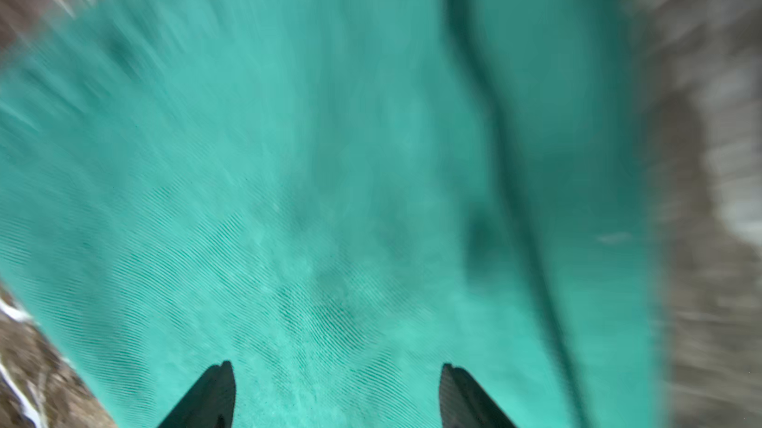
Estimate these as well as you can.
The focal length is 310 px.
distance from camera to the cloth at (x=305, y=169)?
Approx. 12.0 centimeters

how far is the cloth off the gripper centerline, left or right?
Left: 1.5 centimeters

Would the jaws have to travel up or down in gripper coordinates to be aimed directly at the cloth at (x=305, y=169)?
Up

